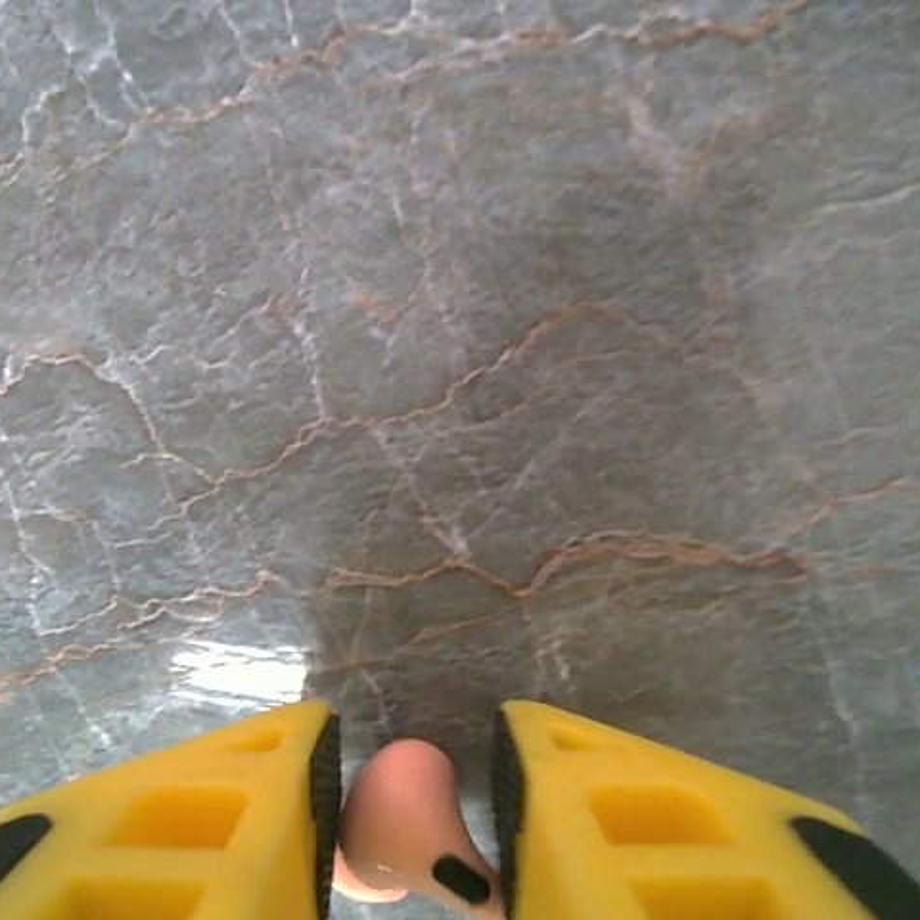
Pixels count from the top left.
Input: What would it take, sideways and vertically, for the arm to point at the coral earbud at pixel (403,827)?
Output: 0.2 cm left; 0.3 cm down
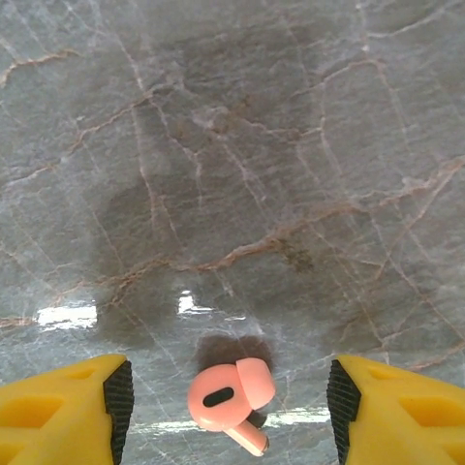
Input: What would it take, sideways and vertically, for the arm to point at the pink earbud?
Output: 0.0 cm left; 0.5 cm down
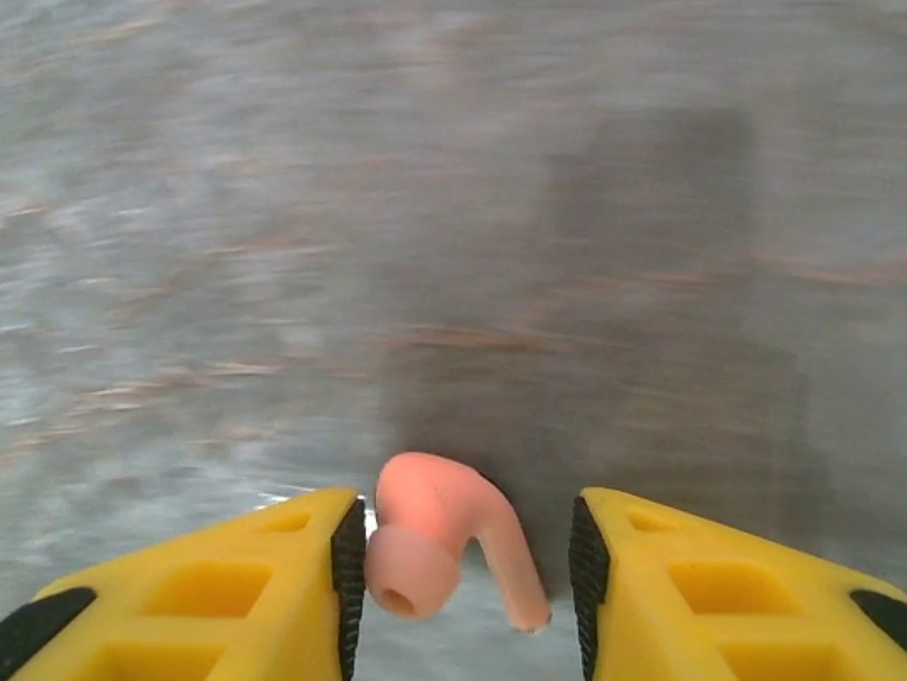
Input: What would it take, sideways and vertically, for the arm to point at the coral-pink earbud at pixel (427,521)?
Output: 0.6 cm left; 0.0 cm down
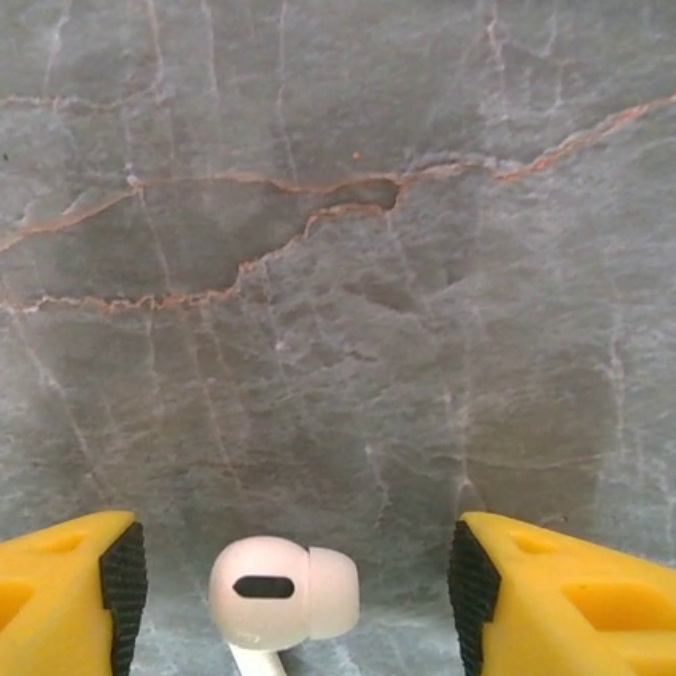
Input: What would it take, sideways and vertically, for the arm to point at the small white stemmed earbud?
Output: 0.3 cm left; 0.1 cm down
